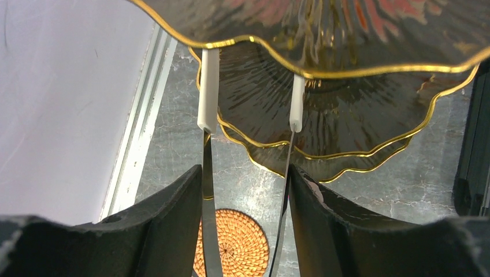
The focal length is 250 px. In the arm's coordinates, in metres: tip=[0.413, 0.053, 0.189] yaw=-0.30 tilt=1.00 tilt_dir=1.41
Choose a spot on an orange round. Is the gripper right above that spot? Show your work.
Orange round: at (242, 240)
Going straight down, the gripper lands at: (272, 167)
Offset right in the picture ≈ -0.045 m
Offset up in the picture ≈ -0.094 m
Picture right, in the arm's axes = (cos(yaw), sin(yaw)) = (cos(-0.30), sin(-0.30)) = (0.955, -0.296)
Picture up, in the arm's axes = (-sin(yaw), cos(yaw)) = (0.296, 0.955)
Move = offset right × picture right + offset up × picture up = -0.045 × (0.955, -0.296) + (-0.094) × (0.296, 0.955) = (-0.071, -0.076) m
New position = tip + move = (0.413, 0.053) + (-0.071, -0.076) = (0.342, -0.023) m
Length of the move = √((-0.071)² + (-0.076)²) = 0.104 m
Lined up (within 0.02 m)? 0.104 ≥ 0.02, so no
